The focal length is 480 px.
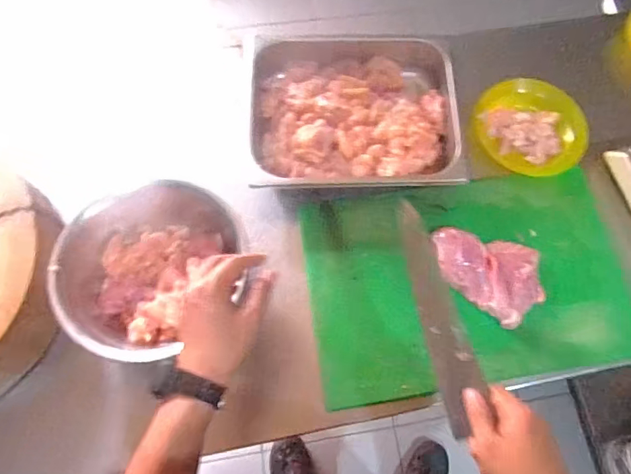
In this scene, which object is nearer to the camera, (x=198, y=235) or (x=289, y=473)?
(x=198, y=235)

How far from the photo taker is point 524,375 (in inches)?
24.43

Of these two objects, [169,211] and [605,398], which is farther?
[605,398]

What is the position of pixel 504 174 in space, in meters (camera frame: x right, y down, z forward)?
(0.288, -0.096, 0.712)

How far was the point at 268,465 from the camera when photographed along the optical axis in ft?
4.432

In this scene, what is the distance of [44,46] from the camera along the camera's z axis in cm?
164.3

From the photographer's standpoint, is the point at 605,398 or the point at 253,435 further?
the point at 605,398

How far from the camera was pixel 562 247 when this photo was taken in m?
0.666

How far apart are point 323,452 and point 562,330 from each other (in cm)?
92.4

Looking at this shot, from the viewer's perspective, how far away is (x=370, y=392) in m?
0.616

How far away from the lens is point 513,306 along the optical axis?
628mm

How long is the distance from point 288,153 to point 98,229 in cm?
28.7

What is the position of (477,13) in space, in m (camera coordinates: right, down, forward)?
(0.685, -0.938, 1.994)

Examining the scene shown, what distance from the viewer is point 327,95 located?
74.5 cm

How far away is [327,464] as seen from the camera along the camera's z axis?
1.346 meters

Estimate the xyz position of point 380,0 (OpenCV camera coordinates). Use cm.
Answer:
(29.0, -104.1, 212.6)

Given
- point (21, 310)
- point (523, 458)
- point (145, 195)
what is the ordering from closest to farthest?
point (523, 458)
point (21, 310)
point (145, 195)

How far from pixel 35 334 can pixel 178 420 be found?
1.047 ft

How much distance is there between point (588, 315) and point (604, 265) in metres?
0.079

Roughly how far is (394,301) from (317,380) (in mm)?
151

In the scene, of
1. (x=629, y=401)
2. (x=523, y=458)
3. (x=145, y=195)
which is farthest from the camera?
(x=629, y=401)

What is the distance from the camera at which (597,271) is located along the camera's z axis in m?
0.662

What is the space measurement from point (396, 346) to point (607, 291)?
0.317 m
